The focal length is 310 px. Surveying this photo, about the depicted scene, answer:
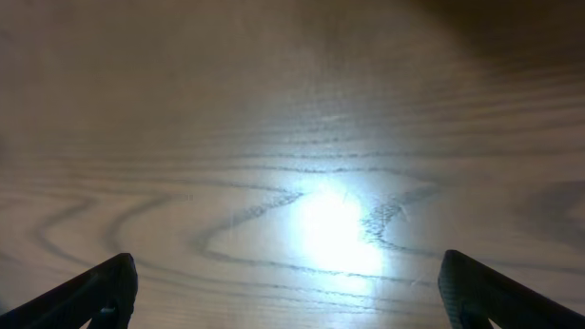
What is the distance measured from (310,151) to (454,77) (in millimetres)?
91

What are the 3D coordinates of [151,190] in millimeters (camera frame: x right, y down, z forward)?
(-114, 21, 248)

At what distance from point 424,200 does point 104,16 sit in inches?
9.72

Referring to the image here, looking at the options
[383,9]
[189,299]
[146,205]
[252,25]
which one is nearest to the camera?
[383,9]

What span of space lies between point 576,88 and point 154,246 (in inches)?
11.97

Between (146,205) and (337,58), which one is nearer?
(337,58)

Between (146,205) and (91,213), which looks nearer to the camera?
(146,205)

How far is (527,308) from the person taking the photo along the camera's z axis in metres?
0.063

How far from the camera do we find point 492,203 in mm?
180

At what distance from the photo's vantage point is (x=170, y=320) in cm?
29.2

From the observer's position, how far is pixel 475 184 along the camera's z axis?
18.0 centimetres

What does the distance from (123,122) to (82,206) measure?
0.340 feet

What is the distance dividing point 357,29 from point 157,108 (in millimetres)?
148

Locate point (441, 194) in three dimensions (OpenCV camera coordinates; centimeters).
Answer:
(9.0, 1.8, 18.6)

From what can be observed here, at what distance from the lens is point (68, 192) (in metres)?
0.275

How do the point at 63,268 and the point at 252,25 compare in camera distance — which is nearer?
the point at 252,25

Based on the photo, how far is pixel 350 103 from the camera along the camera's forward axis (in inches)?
7.25

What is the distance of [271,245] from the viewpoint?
232mm

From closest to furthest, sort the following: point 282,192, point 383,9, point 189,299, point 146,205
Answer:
point 383,9 → point 282,192 → point 146,205 → point 189,299

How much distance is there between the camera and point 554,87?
155mm

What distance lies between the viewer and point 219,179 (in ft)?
0.742

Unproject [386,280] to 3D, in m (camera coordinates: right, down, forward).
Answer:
(0.065, 0.080, 0.214)

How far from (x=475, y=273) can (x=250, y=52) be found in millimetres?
165
